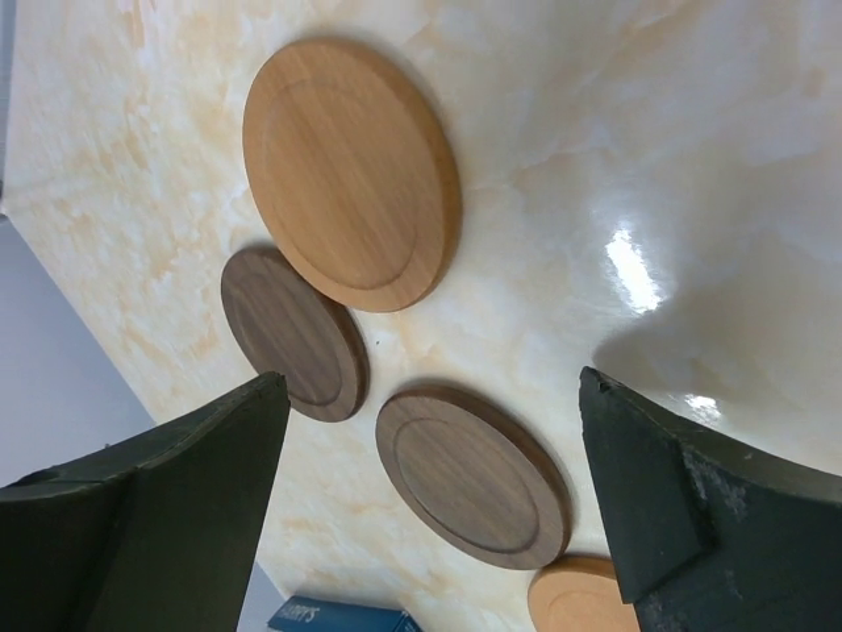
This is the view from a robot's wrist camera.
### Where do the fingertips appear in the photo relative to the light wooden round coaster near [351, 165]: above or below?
The fingertips appear below the light wooden round coaster near [351, 165] in the photo.

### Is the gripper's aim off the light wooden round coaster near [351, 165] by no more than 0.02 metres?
No

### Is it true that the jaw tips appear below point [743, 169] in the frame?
Yes.

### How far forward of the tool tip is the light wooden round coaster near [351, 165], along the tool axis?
Still 57 millimetres.

